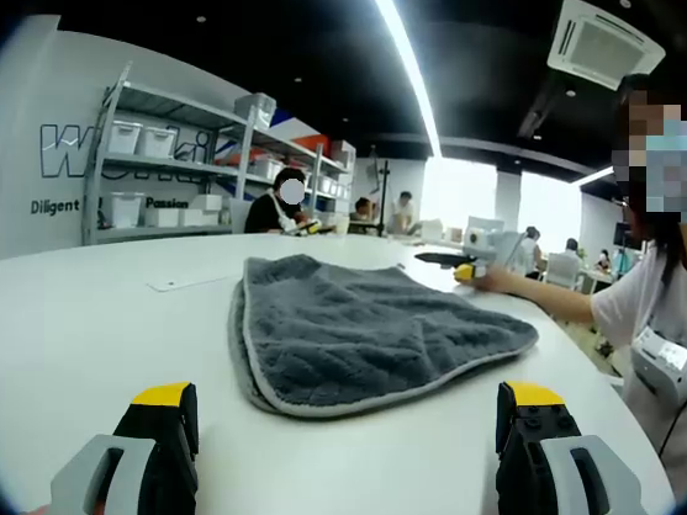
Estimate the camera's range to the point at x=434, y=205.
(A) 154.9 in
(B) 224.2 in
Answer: B
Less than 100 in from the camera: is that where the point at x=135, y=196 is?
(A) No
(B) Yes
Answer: B
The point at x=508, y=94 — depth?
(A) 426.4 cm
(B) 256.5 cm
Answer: B
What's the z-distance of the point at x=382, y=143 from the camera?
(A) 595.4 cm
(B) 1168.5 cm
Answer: A
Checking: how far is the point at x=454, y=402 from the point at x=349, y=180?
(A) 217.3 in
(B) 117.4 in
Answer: A
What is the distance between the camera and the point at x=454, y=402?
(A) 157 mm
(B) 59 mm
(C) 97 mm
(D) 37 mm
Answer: A
